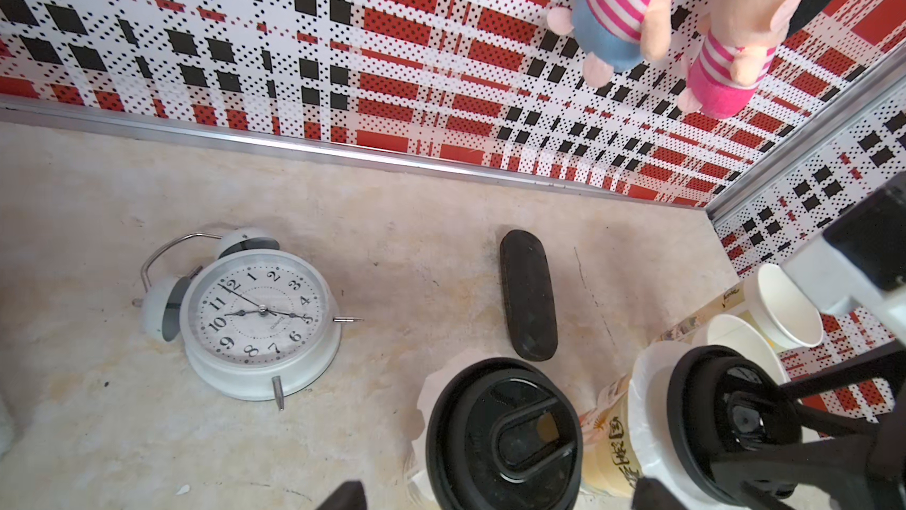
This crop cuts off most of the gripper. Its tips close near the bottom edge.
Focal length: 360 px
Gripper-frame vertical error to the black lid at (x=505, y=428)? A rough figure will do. down by 2 inches
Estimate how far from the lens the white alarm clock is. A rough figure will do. 11 inches
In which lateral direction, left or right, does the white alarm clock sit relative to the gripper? left
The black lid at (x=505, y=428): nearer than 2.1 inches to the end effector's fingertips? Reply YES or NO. NO
